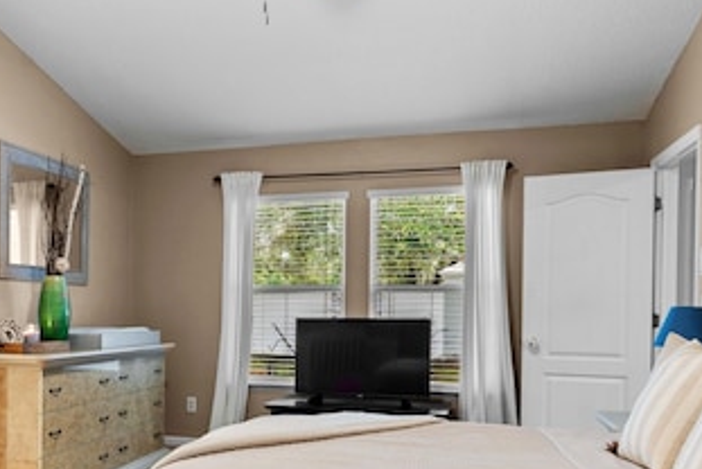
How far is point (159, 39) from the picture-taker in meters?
3.94

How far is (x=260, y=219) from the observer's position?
518 centimetres

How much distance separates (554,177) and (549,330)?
94cm

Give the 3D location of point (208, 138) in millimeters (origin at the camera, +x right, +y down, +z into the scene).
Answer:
(-1074, -704, 5121)

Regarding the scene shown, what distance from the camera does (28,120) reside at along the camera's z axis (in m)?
4.06

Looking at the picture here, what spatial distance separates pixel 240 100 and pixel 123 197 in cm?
133

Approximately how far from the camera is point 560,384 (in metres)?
4.32

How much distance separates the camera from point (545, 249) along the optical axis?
4.45 metres

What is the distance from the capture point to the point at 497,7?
3722 millimetres

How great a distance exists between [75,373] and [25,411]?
374 millimetres

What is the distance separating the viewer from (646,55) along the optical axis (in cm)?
412

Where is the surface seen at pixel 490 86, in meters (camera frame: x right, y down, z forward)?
(0.81, -0.87, 4.43)

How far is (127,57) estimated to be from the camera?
4.10 metres

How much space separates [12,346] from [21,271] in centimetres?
64

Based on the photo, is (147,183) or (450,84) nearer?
(450,84)

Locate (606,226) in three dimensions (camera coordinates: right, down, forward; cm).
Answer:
(148, -2, 438)

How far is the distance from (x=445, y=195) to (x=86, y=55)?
2.53m

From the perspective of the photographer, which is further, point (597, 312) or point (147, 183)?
point (147, 183)

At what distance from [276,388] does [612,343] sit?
2.25 metres

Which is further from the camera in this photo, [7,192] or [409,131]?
[409,131]

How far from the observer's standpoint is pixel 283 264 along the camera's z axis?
5.12 m
